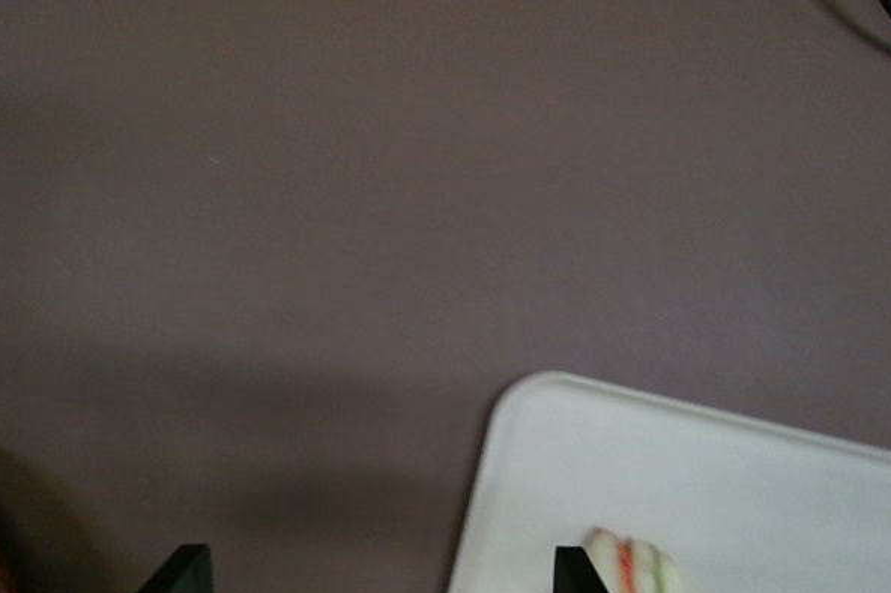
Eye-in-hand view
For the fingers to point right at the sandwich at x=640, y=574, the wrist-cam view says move down.
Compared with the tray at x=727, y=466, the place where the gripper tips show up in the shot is lower.
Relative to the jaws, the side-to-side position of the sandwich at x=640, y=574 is 127 mm to the right.
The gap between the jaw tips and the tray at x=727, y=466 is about 229 mm.
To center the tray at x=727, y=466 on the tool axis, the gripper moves 174 mm to the right and 25 mm down.
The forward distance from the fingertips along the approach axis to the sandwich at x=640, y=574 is 138 mm.
